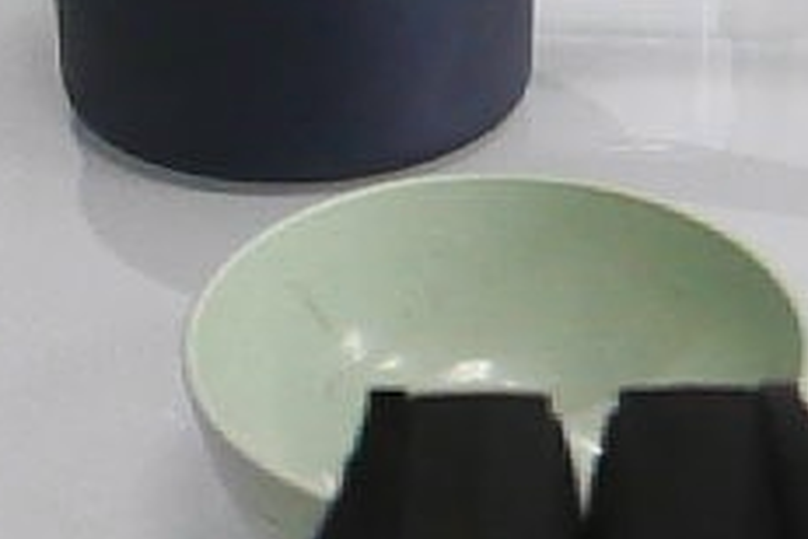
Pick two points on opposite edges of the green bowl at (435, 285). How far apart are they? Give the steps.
True span ≈ 13.3 cm
Edge pixels: (195, 399), (764, 267)
Span in pixels = √((764 - 195)² + (399 - 267)²) = 584 px
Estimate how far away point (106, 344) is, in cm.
46.1
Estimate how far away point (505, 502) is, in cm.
10.0
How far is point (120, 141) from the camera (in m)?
0.551
